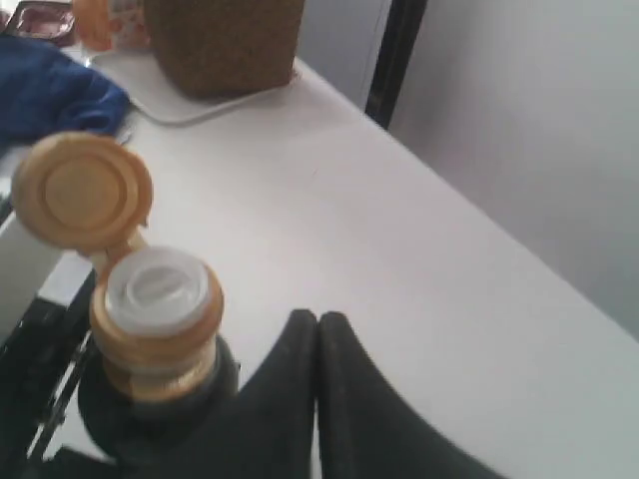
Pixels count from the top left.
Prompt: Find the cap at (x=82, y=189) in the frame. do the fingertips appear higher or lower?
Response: lower

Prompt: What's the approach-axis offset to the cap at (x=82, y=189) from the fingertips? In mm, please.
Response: 48 mm

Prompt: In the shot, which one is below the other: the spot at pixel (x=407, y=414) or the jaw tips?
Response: the spot at pixel (x=407, y=414)

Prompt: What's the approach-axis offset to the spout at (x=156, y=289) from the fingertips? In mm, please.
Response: 39 mm

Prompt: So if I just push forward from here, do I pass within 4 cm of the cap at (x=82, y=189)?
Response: no

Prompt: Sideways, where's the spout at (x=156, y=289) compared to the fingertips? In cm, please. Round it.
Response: 5 cm left

